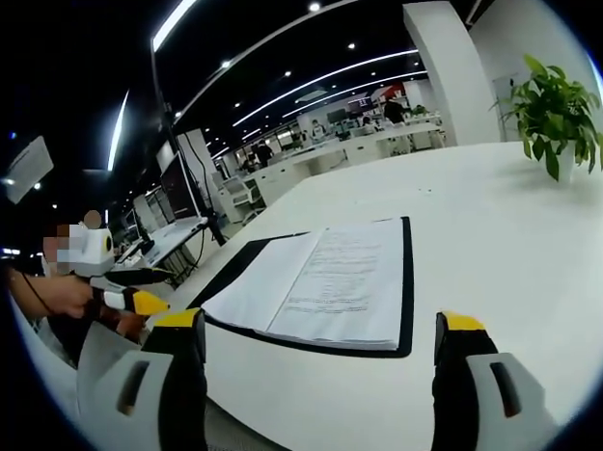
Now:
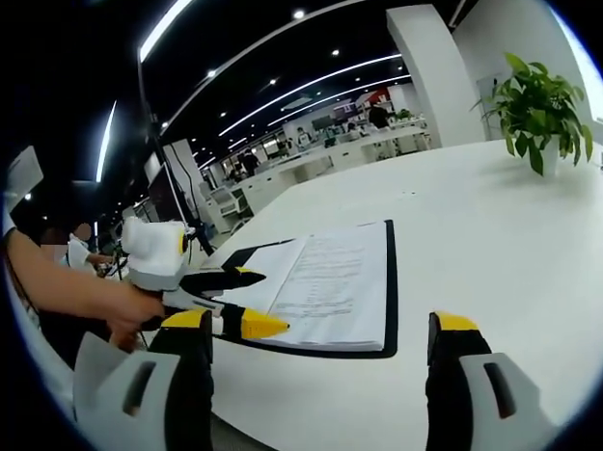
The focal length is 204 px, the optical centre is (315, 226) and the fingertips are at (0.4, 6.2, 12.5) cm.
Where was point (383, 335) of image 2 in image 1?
[398, 335]
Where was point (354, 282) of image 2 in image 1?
[370, 279]
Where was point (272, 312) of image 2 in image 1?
[285, 306]
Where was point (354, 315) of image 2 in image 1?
[369, 313]
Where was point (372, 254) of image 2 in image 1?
[389, 251]
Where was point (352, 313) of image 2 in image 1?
[368, 311]
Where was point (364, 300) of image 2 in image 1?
[380, 298]
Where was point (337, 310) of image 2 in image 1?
[352, 307]
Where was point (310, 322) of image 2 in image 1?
[324, 318]
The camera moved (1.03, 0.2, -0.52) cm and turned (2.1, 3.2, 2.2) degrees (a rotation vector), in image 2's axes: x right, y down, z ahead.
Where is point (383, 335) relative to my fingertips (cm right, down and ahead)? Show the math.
In image 1: (398, 335)
Lens distortion: too large to triangulate
Depth ≈ 19.6 cm
Right of the camera ≈ 7.6 cm
Down from the camera ≈ 12.3 cm
From the fingertips = (right, down, depth) − fingertips = (7.6, 12.3, 19.6) − (0.4, 6.2, 12.5) = (7.2, 6.1, 7.1) cm
Is that point where the fingertips would close? no
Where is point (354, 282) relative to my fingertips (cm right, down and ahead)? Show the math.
In image 1: (370, 279)
Lens distortion: small
Corrected for the turn = (370, 279) rotated by (-2.1, -3.2, -2.2) degrees = (361, 284)
Shift in x = 361 − 354 = 7 px, too small to triangulate
Depth ≈ 30.0 cm
Right of the camera ≈ 5.9 cm
Down from the camera ≈ 8.6 cm
From the fingertips = (right, down, depth) − fingertips = (5.9, 8.6, 30.0) − (0.4, 6.2, 12.5) = (5.5, 2.4, 17.5) cm
Is that point where the fingertips would close? no
